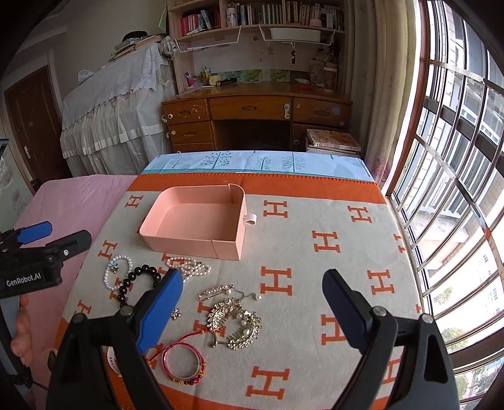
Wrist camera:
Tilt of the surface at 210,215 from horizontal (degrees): 1
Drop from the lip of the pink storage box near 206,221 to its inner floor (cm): 4.6
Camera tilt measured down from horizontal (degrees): 44
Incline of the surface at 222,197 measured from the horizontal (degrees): 86
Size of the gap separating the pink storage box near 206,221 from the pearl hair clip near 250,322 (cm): 4.1
